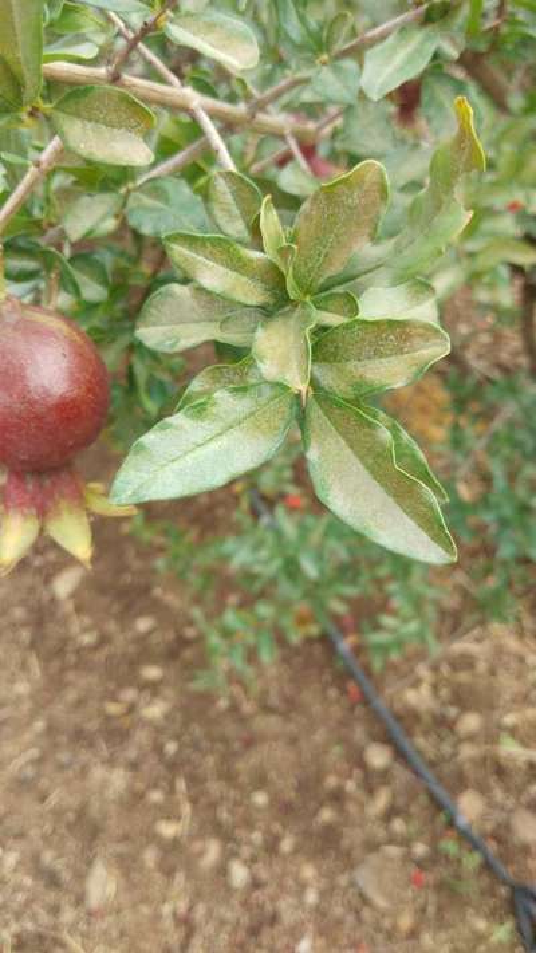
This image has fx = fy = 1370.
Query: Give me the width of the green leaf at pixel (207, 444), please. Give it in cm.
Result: Approximately 2.4 cm.
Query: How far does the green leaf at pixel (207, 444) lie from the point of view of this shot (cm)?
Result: Approximately 38.6 cm.
